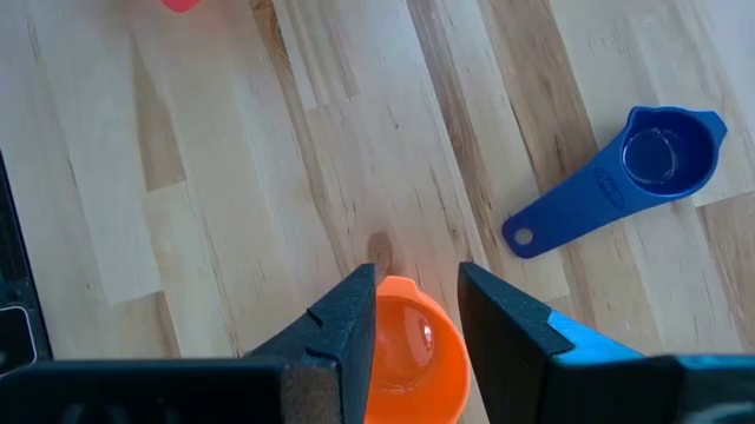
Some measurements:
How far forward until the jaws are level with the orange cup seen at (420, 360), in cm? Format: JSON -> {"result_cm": 10.2}
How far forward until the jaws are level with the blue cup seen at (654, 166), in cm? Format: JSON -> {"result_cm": 13.4}
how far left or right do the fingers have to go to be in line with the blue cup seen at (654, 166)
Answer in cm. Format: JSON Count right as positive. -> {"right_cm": 15.5}
